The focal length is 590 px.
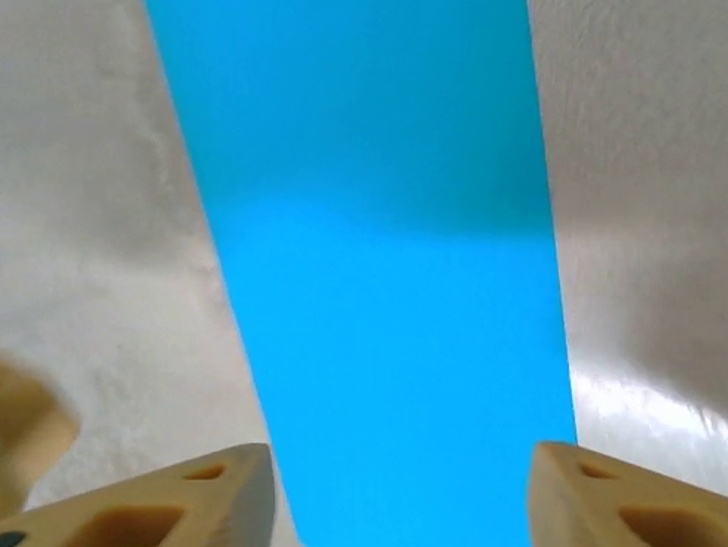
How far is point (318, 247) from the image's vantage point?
0.473 ft

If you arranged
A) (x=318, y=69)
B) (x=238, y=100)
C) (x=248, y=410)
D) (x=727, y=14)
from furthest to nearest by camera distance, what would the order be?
(x=248, y=410) → (x=238, y=100) → (x=318, y=69) → (x=727, y=14)

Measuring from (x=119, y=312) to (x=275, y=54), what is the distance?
0.465 feet

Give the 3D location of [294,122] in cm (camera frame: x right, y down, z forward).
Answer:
(-1.6, -3.5, 13.4)

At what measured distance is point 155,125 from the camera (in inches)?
6.77

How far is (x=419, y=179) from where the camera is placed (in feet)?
0.385

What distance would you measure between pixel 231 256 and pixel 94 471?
22.2 centimetres

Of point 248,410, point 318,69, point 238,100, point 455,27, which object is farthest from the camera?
point 248,410

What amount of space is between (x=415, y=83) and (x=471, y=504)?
3.86 inches

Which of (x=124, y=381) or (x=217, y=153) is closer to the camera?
(x=217, y=153)

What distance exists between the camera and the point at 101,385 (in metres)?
0.274

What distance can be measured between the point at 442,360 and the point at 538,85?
0.063 metres

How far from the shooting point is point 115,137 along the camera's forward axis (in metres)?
0.189

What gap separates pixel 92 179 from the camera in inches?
8.20

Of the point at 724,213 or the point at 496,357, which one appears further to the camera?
the point at 496,357

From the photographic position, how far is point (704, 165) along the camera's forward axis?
8.2cm

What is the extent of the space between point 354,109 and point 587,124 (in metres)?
0.049

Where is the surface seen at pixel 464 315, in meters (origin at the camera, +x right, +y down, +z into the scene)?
(0.021, 0.009, 0.122)

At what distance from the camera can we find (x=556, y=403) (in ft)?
0.375

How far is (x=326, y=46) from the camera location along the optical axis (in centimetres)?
12.1

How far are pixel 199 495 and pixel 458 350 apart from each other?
6.6 cm

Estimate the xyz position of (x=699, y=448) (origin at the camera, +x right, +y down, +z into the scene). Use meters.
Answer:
(0.058, 0.030, 0.098)
